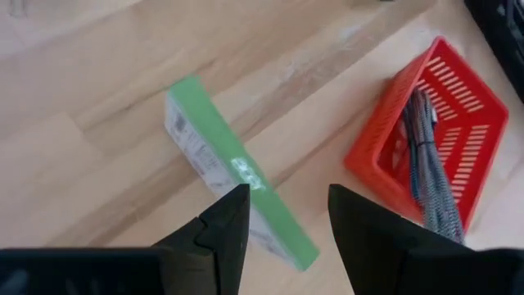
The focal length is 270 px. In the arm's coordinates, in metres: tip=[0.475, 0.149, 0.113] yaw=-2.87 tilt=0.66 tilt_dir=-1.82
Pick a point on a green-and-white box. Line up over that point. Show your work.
Green-and-white box: at (205, 138)
Where the gripper would land: (262, 196)
Error right in the picture ~ -0.031 m
Error up in the picture ~ 0.028 m
Picture right, in the arm's axes = (cos(yaw), sin(yaw)) = (cos(-2.87), sin(-2.87)) = (-0.963, -0.268)
Picture up, in the arm's axes = (-sin(yaw), cos(yaw)) = (0.268, -0.963)
Move = error right * picture right + error up * picture up = -0.031 * (-0.963, -0.268) + 0.028 * (0.268, -0.963) = (0.037, -0.019) m
New position = tip + move = (0.475, 0.149) + (0.037, -0.019) = (0.512, 0.130) m
Distance to move = sqrt(0.037**2 + (-0.019)**2) = 0.042 m
Lined up to begin with (within 0.02 m)? 0.042 >= 0.02, so no
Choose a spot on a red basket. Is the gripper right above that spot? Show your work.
Red basket: at (472, 111)
Where the gripper would land: (262, 196)
Error right in the picture ~ 0.243 m
Error up in the picture ~ 0.088 m
Picture right, in the arm's axes = (cos(yaw), sin(yaw)) = (cos(-2.87), sin(-2.87)) = (-0.963, -0.268)
Picture up, in the arm's axes = (-sin(yaw), cos(yaw)) = (0.268, -0.963)
Move = error right * picture right + error up * picture up = 0.243 * (-0.963, -0.268) + 0.088 * (0.268, -0.963) = (-0.210, -0.150) m
New position = tip + move = (0.475, 0.149) + (-0.210, -0.150) = (0.265, -0.001) m
Distance to move = sqrt((-0.210)**2 + (-0.150)**2) = 0.258 m
Lined up (within 0.02 m)? 0.258 >= 0.02, so no
